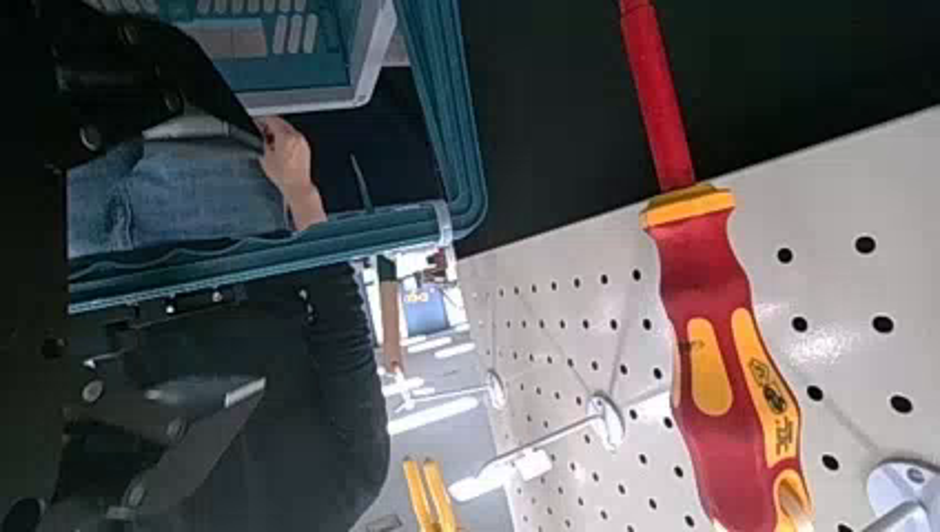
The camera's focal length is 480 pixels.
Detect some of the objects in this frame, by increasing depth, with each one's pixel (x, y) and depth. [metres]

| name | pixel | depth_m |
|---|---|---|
| red yellow screwdriver | [739, 420] | 0.124 |
| white pegboard | [836, 242] | 0.178 |

